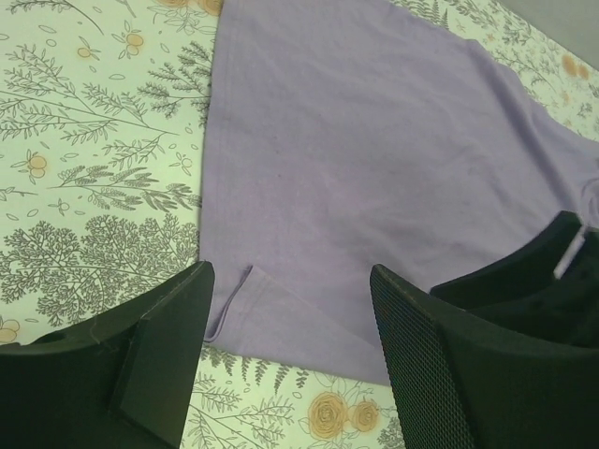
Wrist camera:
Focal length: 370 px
left/right shift for the cloth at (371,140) = right 8.5 cm
remaining fingertip advance to the cloth = 24.5 cm
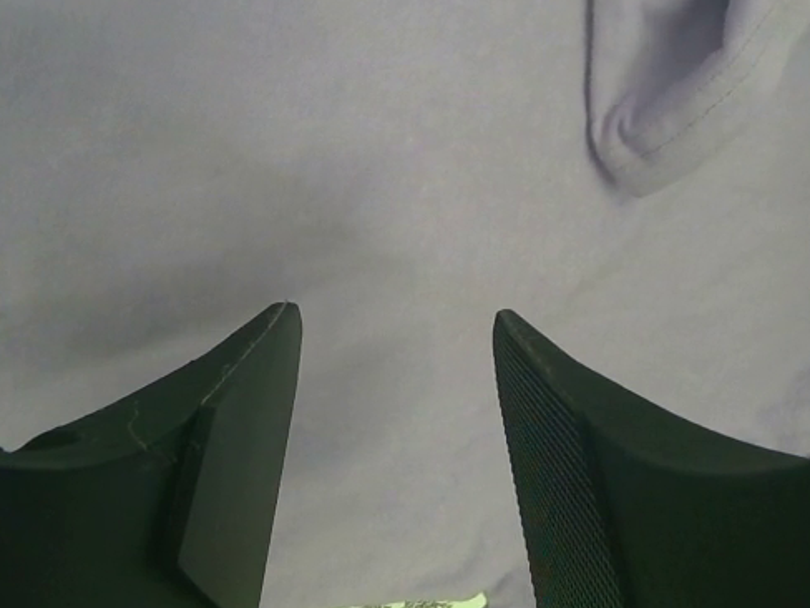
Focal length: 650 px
left/right shift for the cloth at (195,88) = left 5.0 cm
remaining fingertip advance to the cloth at (195,88) = 5.4 cm
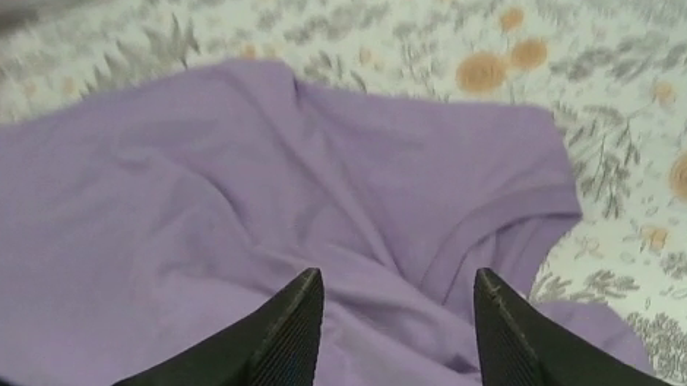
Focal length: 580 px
left/right shift for the cloth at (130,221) = left 24.8 cm
remaining fingertip advance to the cloth = 24.3 cm
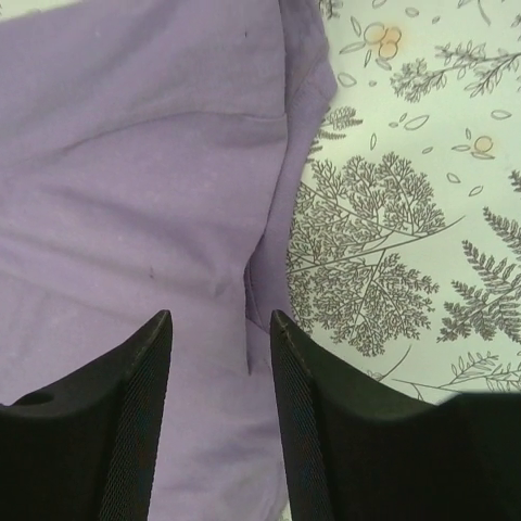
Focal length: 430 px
left/right shift for the lavender t-shirt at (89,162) = left 7.4 cm
remaining fingertip advance to the lavender t-shirt = 11.4 cm
